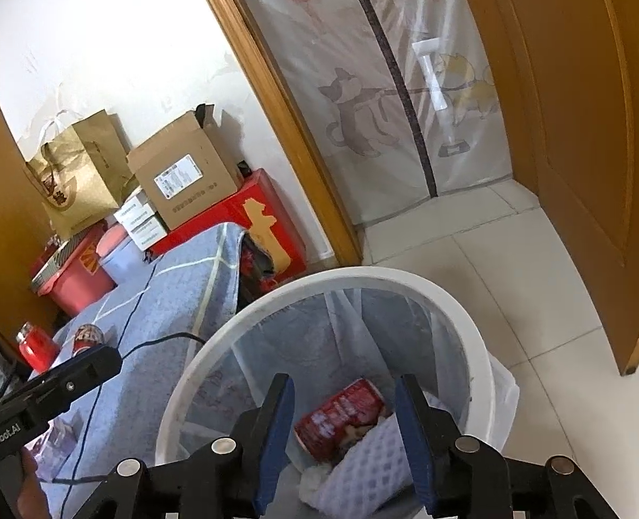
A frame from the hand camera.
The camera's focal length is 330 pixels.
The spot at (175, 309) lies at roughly 14.5 inches from the camera.
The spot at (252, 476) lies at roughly 2.6 inches from the camera.
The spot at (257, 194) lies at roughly 34.5 inches from the camera.
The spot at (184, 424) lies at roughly 8.8 inches from the camera.
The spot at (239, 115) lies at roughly 35.5 inches from the camera.
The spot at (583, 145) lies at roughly 20.8 inches from the camera.
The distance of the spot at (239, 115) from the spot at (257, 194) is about 10.6 inches.
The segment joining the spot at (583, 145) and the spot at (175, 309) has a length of 33.4 inches.
